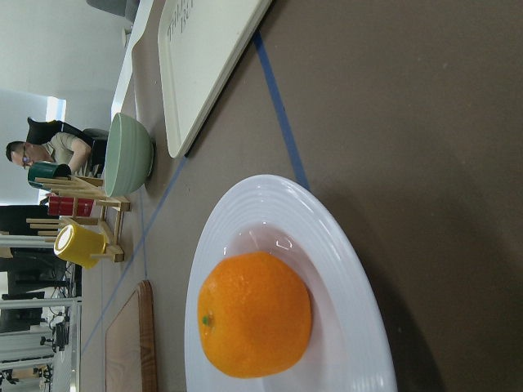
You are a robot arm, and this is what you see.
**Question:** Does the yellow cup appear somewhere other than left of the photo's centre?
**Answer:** No

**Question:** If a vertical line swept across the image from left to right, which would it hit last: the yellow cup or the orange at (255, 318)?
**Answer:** The orange

